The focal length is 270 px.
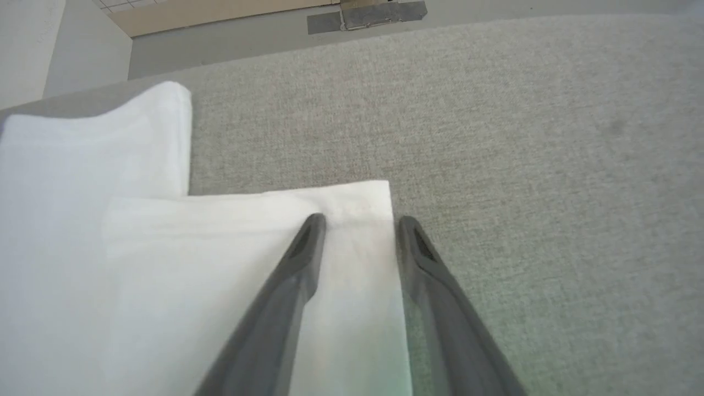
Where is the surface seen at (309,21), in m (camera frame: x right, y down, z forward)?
(-0.088, -0.372, 0.565)

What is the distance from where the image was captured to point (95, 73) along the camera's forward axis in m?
0.480

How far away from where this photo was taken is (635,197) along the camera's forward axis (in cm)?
9.5

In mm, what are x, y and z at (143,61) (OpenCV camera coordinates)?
(-458, -299, 576)

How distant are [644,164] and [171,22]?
2.557ft

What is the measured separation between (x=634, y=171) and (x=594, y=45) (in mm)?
70

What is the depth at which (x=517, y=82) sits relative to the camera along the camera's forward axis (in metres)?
0.117

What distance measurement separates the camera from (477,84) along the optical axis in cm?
11.7

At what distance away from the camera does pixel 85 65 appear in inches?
18.11

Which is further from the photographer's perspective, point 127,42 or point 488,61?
point 127,42

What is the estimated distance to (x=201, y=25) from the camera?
0.583 metres

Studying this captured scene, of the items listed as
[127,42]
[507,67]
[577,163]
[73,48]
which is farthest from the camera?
[127,42]

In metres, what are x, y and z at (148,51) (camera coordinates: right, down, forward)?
(-0.451, -0.325, 0.581)

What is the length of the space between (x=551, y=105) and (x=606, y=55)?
4.8 cm

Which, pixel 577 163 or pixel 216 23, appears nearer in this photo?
pixel 577 163

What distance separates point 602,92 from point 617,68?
2.0 centimetres

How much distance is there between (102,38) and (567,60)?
2.410ft

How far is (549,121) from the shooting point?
108 mm

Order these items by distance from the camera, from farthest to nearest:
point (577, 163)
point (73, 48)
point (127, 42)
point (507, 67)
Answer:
point (127, 42) > point (73, 48) > point (507, 67) > point (577, 163)

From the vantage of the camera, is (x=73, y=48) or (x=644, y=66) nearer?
(x=644, y=66)

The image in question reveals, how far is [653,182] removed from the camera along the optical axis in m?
0.097

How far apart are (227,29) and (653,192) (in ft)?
2.347

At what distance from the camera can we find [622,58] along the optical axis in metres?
0.121
